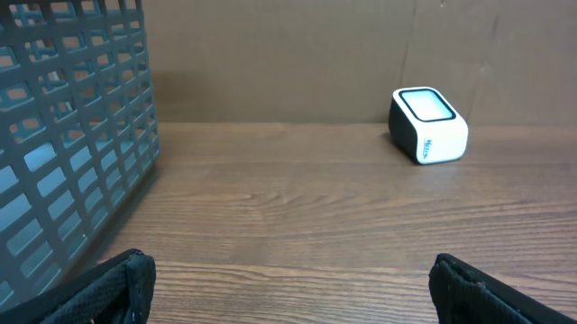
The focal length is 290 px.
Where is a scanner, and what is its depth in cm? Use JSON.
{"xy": [428, 125], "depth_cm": 44.4}
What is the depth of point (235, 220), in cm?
36.1
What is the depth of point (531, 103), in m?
0.57
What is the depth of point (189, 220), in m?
0.36
